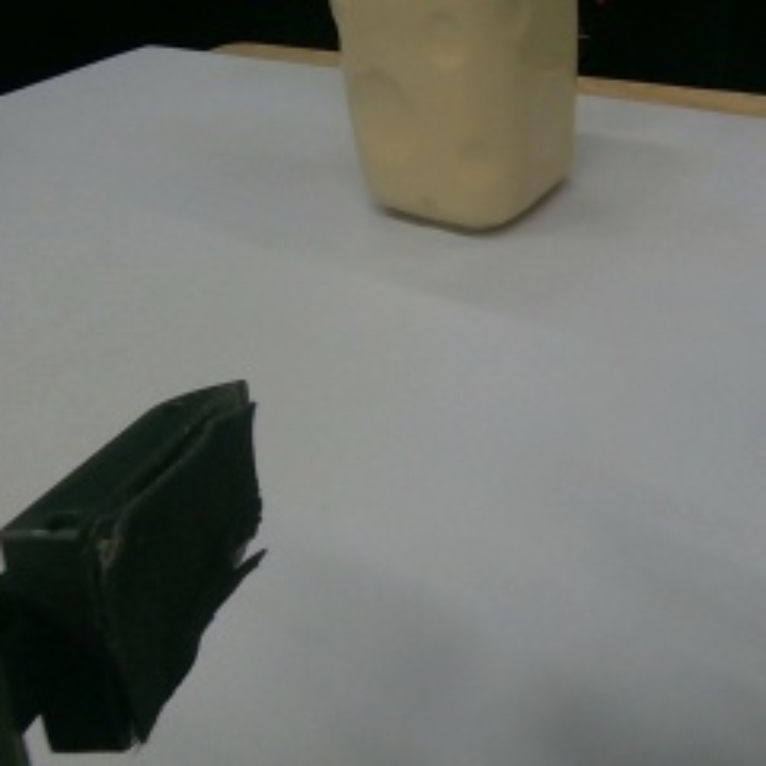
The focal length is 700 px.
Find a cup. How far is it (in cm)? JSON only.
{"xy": [464, 103], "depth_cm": 26.6}
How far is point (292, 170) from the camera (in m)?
0.38
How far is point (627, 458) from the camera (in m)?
0.20
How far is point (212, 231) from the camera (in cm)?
33.2
